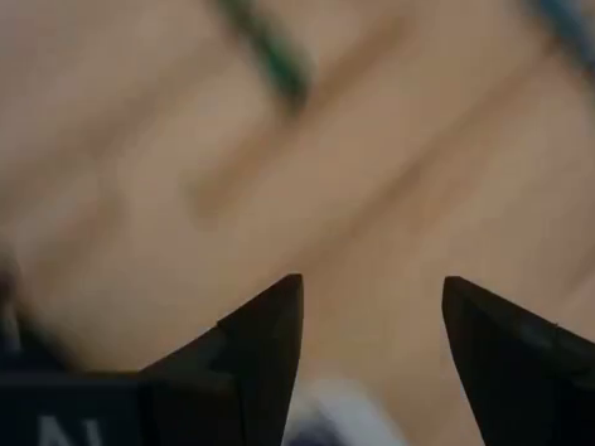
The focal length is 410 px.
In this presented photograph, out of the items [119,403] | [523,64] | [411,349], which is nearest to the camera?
[119,403]

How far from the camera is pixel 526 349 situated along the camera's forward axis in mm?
64

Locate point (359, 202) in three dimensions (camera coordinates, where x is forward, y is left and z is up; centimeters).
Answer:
(28.2, -4.4, 1.4)

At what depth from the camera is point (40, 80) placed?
0.293 m

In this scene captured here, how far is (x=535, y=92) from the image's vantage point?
0.292 meters

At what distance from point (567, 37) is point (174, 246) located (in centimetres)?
33.4

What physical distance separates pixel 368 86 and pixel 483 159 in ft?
0.326

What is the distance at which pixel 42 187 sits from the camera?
28.4cm

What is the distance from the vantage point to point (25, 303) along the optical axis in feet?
0.903

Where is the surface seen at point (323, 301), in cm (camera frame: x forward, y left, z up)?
(27.4, -1.8, -5.3)

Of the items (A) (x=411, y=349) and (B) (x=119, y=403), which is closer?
(B) (x=119, y=403)

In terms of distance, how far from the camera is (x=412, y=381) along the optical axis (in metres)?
0.268

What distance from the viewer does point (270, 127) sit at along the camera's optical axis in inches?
11.37

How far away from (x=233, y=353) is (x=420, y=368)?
0.777 ft

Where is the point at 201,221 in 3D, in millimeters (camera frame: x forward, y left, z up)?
(281, 63, 1)

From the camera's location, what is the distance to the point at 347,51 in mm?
296

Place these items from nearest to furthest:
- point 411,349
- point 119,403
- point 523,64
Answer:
1. point 119,403
2. point 411,349
3. point 523,64

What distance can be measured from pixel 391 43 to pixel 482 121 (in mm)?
89

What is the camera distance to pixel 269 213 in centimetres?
28.1

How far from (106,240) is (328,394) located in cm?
17.7

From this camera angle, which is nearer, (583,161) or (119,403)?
(119,403)

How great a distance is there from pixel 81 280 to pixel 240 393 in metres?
0.254

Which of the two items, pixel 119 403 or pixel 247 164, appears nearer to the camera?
pixel 119 403
